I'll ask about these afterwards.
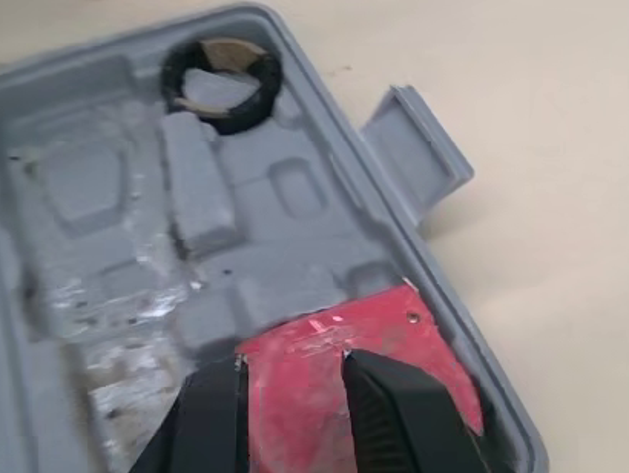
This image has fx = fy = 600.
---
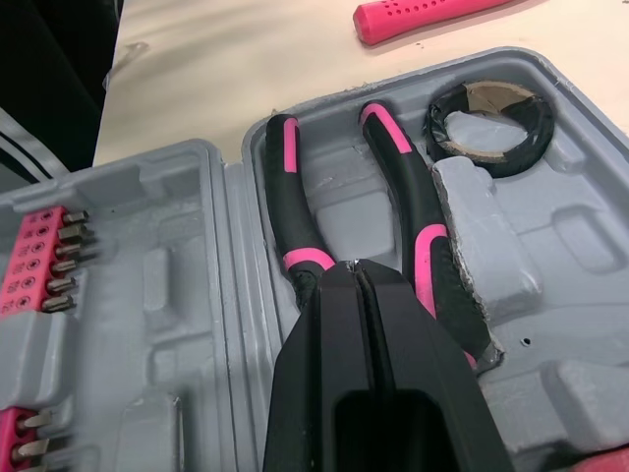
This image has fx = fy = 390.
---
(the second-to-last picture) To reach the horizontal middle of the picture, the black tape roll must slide right.
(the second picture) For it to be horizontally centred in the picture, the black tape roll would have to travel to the left.
